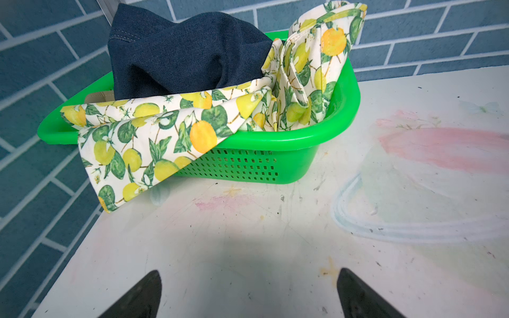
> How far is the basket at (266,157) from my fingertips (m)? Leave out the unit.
0.102
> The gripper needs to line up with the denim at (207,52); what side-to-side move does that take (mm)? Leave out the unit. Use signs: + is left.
49
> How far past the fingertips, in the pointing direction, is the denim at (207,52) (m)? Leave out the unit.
0.179
